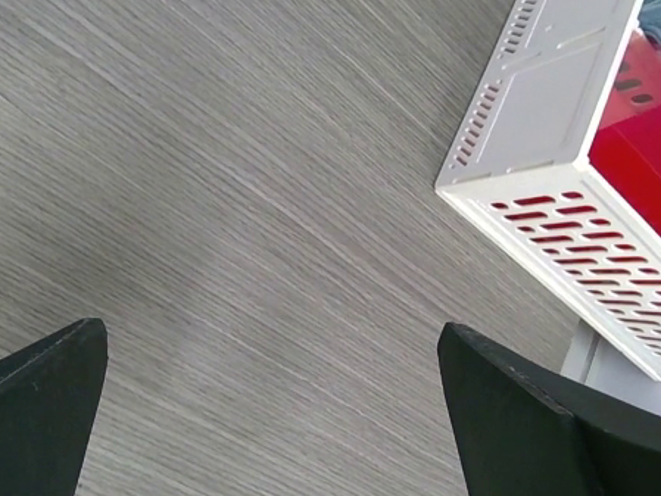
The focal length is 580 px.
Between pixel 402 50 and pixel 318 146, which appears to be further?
pixel 402 50

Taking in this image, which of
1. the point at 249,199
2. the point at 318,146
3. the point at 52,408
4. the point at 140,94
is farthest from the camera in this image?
the point at 318,146

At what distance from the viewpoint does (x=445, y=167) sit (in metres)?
0.33

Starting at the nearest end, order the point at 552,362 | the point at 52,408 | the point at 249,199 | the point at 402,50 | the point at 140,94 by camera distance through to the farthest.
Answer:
the point at 52,408
the point at 140,94
the point at 249,199
the point at 402,50
the point at 552,362

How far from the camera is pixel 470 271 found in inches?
13.55

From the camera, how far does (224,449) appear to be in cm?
25.5

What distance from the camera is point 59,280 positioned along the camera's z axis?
0.725 feet

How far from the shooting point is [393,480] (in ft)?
1.00

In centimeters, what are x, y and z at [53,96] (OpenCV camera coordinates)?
(-11.1, -6.1, 22.4)

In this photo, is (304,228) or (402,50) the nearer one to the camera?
(304,228)

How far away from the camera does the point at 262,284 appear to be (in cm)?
27.0

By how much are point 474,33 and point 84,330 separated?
0.30 meters

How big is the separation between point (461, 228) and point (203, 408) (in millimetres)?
180

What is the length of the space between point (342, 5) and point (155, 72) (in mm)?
111

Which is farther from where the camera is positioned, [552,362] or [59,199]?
[552,362]

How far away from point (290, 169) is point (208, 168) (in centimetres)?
4.3

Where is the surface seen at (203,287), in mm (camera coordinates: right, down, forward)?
(-57, 18, 254)

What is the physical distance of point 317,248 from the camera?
28.8 cm

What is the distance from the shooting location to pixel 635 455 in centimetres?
7.1

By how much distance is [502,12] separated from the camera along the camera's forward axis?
0.37 metres

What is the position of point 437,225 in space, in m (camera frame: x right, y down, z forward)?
(0.060, -0.012, 0.332)

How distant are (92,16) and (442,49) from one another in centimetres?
19.6

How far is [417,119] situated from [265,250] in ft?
0.40
